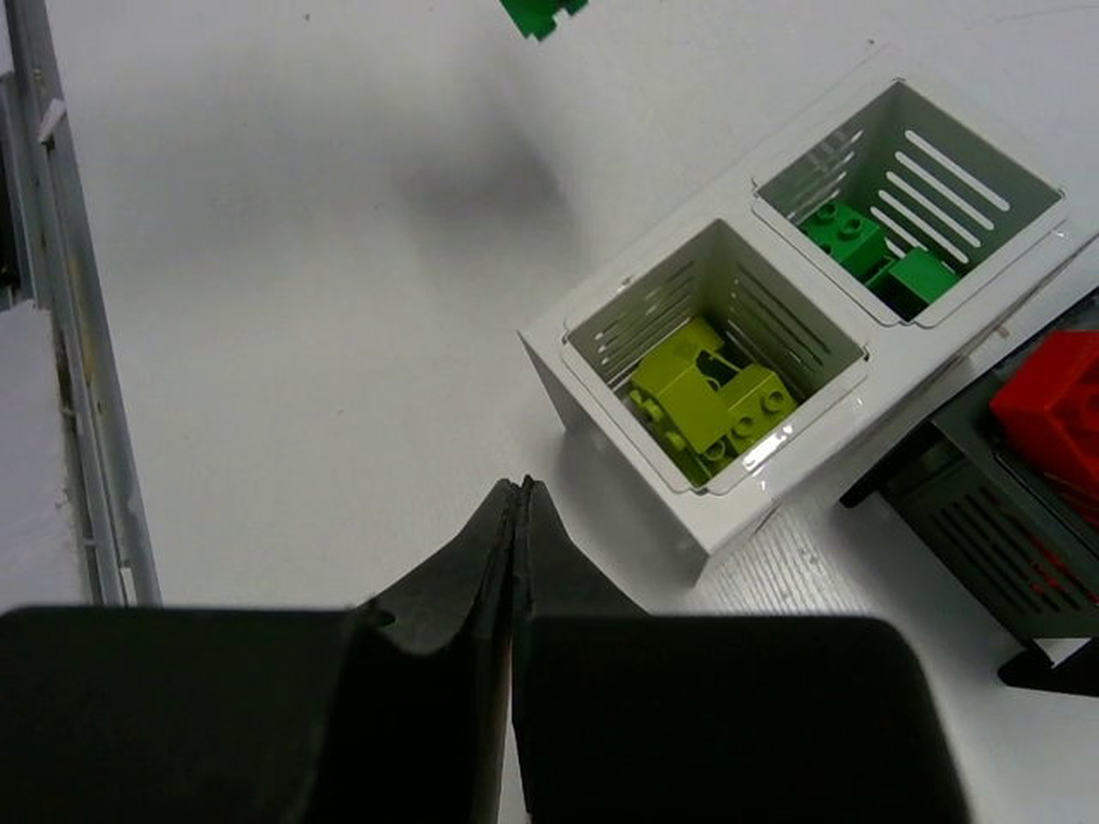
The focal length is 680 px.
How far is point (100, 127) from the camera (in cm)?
52.0
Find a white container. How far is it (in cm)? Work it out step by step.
Position in the image: (730, 261)
Endpoints: (617, 447), (1000, 129)
Apparent span = sqrt((1000 - 617)^2 + (447 - 129)^2) = 498 px
Real span ≈ 18.3 cm
Distance from the camera = focal length * real span / apparent span = 680 * 18.3 / 498 = 25.0 cm
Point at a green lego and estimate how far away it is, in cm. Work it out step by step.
Position in the image: (845, 236)
Endpoints: (818, 211), (878, 260)
Apparent span = sqrt((878 - 818)^2 + (260 - 211)^2) = 77 px
Real span ≈ 3.5 cm
Distance from the camera = focal length * real span / apparent span = 680 * 3.5 / 77 = 30.9 cm
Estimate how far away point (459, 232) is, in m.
0.43
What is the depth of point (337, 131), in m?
0.47
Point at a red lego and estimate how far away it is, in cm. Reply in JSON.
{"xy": [1048, 407], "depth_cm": 18.4}
